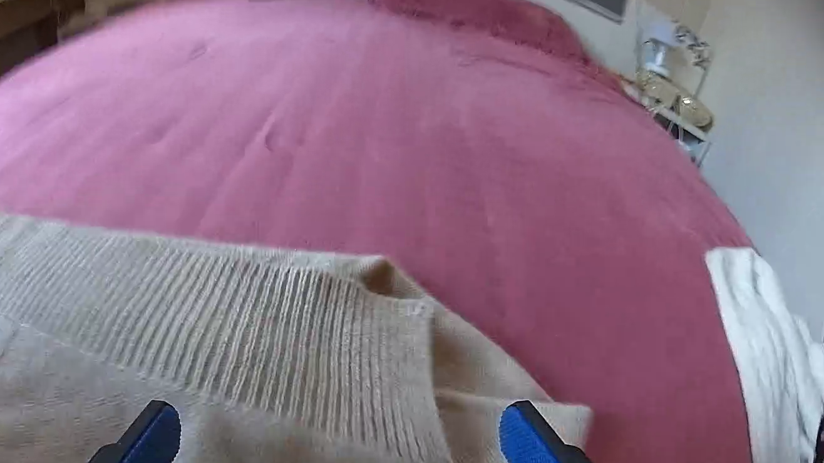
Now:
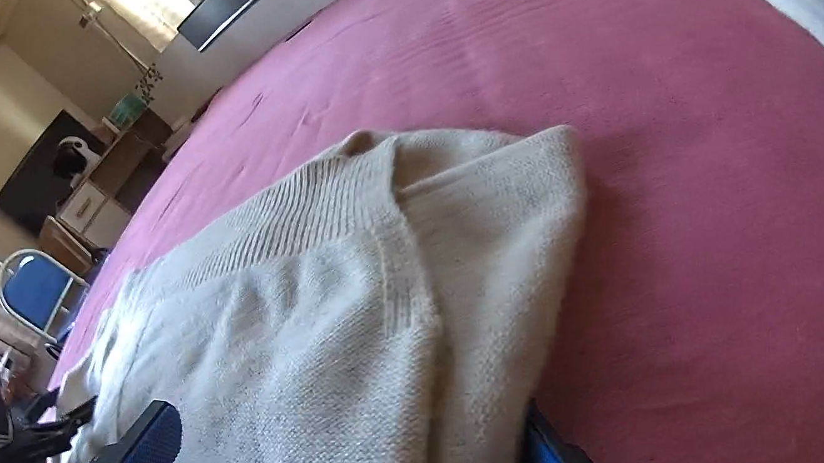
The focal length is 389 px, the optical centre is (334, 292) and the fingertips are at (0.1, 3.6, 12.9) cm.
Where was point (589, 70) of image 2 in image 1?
[602, 327]
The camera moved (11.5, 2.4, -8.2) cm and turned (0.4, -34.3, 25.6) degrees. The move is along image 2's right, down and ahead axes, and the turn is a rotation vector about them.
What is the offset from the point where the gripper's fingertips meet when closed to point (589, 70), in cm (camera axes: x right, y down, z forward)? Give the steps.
Match in image 1: (602, 327)
Lens distortion: too large to triangulate
Estimated depth ~ 16.1 cm
Right of the camera ~ 14.8 cm
Down from the camera ~ -12.9 cm
Offset = (right, down, depth) - fingertips = (14.8, -12.9, 16.1) - (0.1, 3.6, 12.9) = (14.7, -16.5, 3.2) cm
Is that point where the fingertips would close? no
